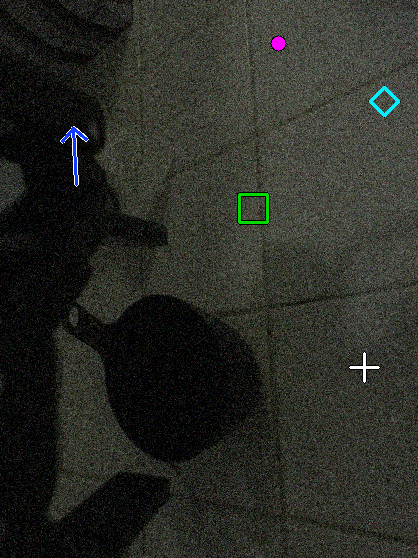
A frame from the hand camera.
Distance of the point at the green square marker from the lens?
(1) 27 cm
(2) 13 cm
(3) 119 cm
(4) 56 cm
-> 1
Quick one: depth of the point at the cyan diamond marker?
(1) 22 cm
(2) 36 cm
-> 1
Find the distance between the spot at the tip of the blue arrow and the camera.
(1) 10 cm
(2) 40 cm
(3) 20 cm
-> 1
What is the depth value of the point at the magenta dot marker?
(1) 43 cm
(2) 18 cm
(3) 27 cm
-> 3
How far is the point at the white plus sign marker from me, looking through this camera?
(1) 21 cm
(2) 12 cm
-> 1
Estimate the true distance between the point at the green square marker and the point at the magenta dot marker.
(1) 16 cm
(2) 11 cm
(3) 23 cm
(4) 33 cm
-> 2
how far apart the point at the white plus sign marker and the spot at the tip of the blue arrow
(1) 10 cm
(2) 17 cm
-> 2
